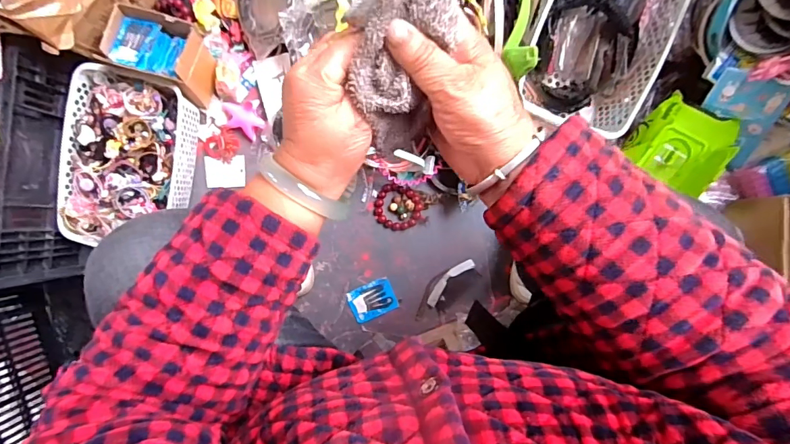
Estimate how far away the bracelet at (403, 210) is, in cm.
78.6
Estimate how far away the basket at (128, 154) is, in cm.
74.3
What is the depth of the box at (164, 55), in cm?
71.1
